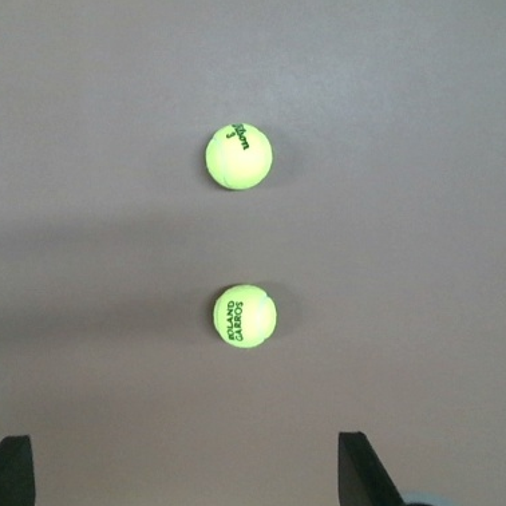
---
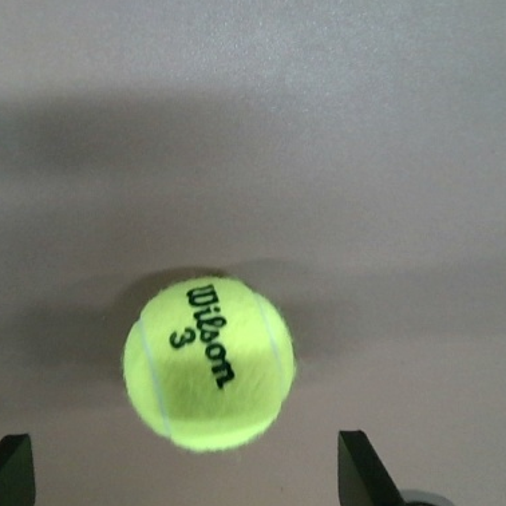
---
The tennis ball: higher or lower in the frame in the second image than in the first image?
lower
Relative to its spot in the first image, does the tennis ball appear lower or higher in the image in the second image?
lower
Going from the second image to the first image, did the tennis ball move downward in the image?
no
